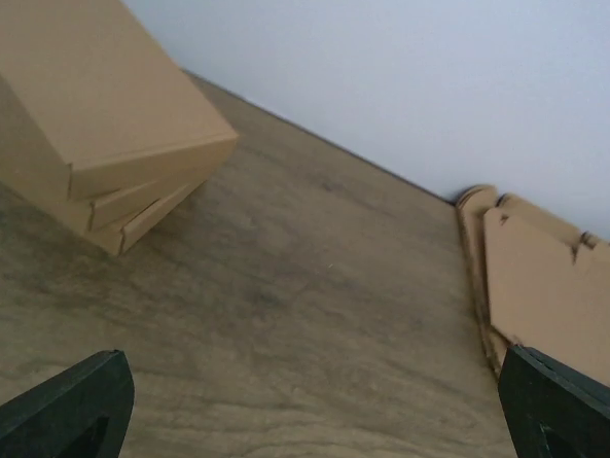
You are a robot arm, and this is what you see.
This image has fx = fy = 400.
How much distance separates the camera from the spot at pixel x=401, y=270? 18.5 in
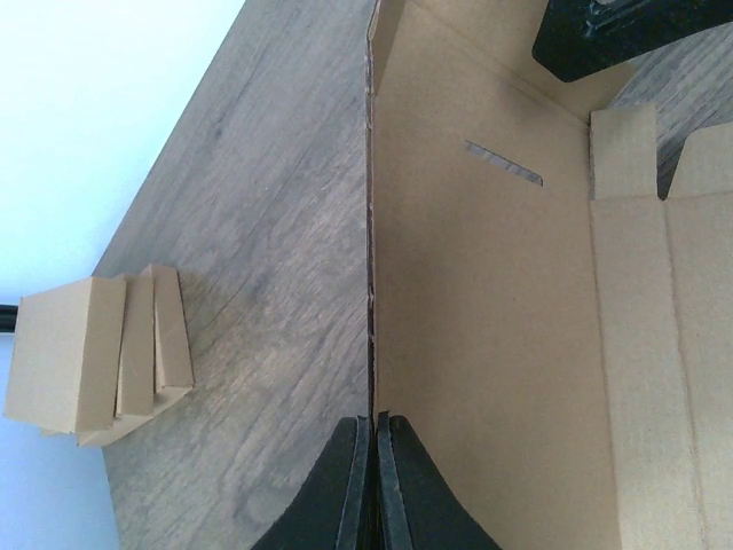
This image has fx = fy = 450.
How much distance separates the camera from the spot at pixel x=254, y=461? 14.4 in
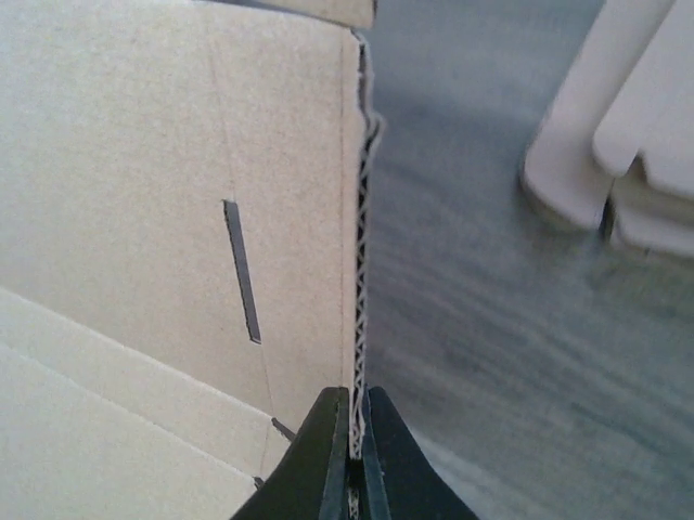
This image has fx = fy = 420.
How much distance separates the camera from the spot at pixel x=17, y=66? 4.6 in
